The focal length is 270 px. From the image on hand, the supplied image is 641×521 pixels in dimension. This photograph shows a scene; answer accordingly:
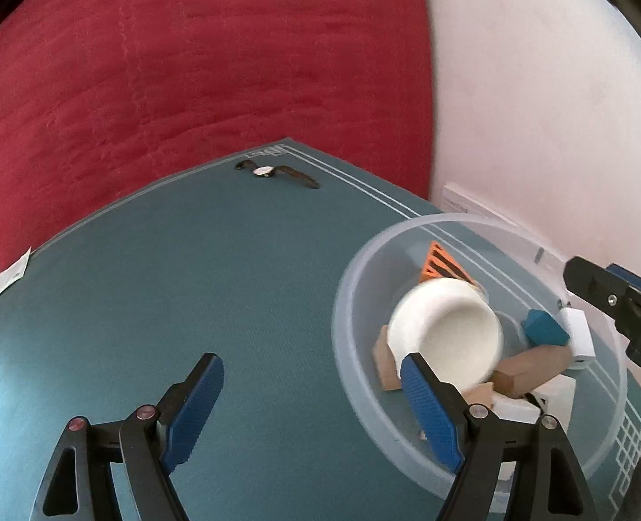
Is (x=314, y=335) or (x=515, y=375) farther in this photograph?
(x=314, y=335)

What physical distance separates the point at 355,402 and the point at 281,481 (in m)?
0.060

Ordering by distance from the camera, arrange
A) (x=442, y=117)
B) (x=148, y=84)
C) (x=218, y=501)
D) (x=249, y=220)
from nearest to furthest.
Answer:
(x=218, y=501) → (x=249, y=220) → (x=148, y=84) → (x=442, y=117)

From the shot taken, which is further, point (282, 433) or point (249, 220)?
point (249, 220)

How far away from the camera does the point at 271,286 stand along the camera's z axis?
21.3cm

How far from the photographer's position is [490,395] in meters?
0.103

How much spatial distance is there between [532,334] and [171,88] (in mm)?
630

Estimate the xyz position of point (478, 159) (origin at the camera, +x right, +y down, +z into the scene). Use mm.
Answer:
(468, -312, 678)

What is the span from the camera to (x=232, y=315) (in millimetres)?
192

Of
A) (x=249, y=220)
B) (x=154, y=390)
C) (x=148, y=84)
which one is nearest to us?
(x=154, y=390)

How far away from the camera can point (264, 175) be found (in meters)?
0.388

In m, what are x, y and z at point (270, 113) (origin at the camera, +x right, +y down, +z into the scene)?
(-0.105, -0.318, 0.518)

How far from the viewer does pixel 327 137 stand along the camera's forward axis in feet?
1.998

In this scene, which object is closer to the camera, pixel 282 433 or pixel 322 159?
pixel 282 433

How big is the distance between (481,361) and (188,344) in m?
0.188

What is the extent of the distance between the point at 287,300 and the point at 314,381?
2.74 inches

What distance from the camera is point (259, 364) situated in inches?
6.24

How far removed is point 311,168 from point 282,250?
0.681 ft

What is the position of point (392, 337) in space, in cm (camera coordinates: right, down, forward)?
(3.9, 4.1, 13.9)

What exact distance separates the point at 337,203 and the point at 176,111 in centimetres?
39.4

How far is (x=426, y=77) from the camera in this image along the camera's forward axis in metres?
0.639

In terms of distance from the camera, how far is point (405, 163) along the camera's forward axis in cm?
76.9

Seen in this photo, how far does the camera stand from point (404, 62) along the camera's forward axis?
582 millimetres
